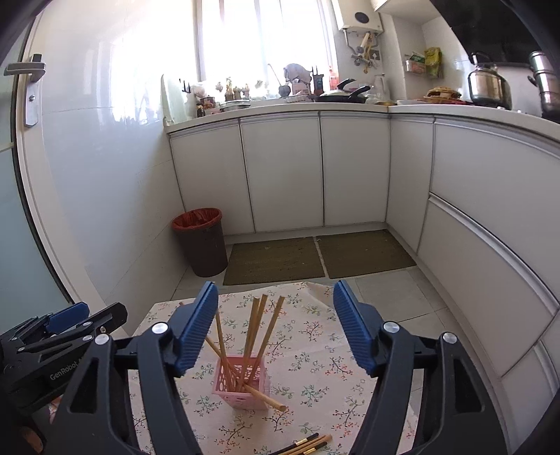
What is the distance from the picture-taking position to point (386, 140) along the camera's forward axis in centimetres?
99.8

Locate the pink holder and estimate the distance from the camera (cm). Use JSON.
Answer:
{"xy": [242, 386], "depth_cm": 28.4}

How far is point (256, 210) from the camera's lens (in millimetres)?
1203

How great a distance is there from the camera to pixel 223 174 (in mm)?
1101

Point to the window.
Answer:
(258,41)

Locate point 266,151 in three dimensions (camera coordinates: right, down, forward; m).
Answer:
(-0.049, -0.409, 1.044)

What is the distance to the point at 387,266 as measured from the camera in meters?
0.987

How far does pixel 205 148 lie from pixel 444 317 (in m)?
1.380

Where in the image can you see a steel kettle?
(488, 85)

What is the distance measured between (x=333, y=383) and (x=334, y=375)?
0.75 inches

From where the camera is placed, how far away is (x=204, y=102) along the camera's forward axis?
1.345m

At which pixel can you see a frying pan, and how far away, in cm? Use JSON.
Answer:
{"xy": [344, 94], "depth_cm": 101.5}

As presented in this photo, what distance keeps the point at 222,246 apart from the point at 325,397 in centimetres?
89.2

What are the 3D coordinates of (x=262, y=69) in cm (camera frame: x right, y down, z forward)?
(-10.9, -126.9, 134.3)

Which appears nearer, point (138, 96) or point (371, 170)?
point (138, 96)

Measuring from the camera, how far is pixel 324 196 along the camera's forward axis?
1.167 metres

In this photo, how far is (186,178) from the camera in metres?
1.106

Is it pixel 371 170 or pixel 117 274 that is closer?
pixel 117 274

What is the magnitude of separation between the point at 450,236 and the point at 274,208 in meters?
0.902

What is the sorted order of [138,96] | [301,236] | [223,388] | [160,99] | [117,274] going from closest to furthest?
1. [223,388]
2. [117,274]
3. [138,96]
4. [160,99]
5. [301,236]

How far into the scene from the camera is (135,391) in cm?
29.6
